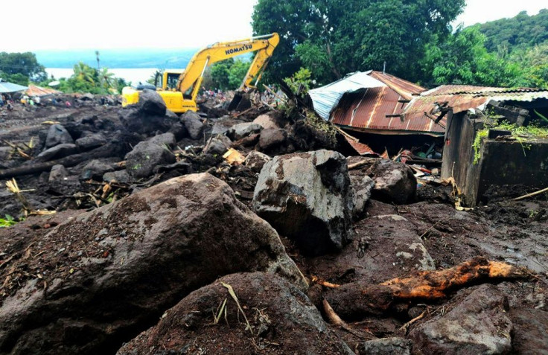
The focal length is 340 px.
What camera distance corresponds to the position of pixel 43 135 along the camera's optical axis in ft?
40.1

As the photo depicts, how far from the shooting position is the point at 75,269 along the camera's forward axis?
259 cm

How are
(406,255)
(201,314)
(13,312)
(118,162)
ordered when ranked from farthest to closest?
(118,162)
(406,255)
(13,312)
(201,314)

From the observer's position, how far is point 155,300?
272 cm

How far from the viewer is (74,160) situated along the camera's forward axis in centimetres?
1047

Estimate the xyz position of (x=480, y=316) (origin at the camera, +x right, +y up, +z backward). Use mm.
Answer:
(1611, -1085, -2615)

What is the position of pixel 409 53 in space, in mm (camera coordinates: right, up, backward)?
(7684, 7031, -18969)

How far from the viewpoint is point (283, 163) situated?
4.98 metres

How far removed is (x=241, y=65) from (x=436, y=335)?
30007 mm

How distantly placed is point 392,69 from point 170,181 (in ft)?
60.0

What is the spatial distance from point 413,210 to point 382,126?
6.40m

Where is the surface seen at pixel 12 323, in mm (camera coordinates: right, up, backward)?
(-1856, -1035, -2379)

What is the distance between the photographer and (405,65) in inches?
744

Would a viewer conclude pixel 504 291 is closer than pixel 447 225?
Yes

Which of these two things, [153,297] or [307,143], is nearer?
[153,297]

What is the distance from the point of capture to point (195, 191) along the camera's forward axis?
3.22m

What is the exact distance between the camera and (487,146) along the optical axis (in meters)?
6.32

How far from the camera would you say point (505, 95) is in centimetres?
709

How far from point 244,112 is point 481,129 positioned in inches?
414

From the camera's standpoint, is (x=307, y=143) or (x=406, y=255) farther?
(x=307, y=143)

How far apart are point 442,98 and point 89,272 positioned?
826 centimetres

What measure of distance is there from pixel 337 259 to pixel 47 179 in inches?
335

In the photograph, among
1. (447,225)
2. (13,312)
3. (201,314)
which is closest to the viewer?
(201,314)
